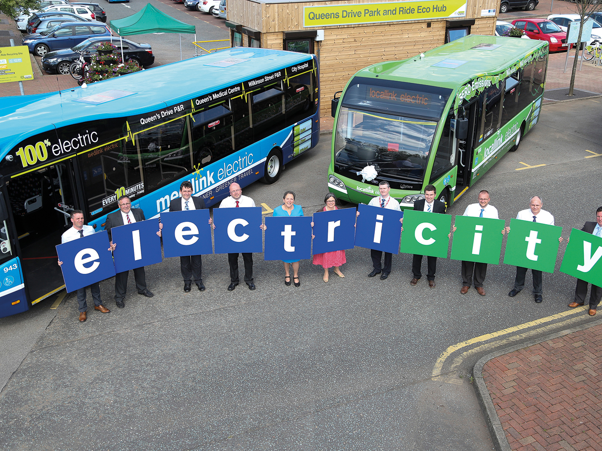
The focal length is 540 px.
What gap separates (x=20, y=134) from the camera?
7535 mm

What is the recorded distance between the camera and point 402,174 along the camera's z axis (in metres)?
10.4

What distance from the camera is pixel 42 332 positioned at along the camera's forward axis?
807 cm

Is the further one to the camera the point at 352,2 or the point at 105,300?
the point at 352,2

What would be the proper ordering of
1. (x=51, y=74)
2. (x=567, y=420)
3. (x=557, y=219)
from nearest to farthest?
(x=567, y=420) → (x=557, y=219) → (x=51, y=74)

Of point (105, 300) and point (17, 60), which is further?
point (17, 60)

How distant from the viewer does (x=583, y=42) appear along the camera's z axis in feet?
89.5

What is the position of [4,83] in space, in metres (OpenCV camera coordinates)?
(-12.73, -6.08, 23.42)

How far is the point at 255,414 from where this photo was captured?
254 inches

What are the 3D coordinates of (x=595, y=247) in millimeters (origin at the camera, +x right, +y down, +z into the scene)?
(4316, 317, 7830)

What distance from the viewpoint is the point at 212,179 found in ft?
37.9

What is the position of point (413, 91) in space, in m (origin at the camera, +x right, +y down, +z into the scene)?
(2.19, -2.62, 10.49)

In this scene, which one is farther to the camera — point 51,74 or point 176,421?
point 51,74

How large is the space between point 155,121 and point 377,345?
5667 mm

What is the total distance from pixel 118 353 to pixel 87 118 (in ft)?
12.2

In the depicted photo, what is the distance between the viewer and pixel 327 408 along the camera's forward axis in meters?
6.52

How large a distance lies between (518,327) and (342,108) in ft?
18.0

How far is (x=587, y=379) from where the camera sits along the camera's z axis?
682 cm

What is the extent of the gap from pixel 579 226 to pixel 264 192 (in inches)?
278

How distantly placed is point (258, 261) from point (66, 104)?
169 inches

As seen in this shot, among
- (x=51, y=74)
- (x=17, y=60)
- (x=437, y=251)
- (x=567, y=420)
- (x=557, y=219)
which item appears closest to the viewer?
(x=567, y=420)

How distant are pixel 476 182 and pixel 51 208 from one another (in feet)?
31.7

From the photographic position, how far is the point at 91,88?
1054 centimetres
